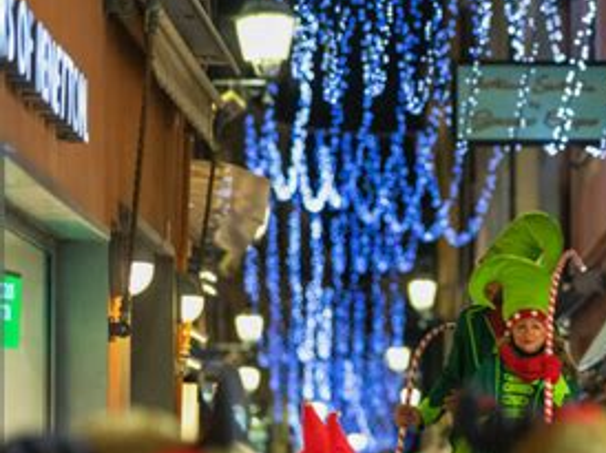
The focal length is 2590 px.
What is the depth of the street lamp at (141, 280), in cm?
1793.8
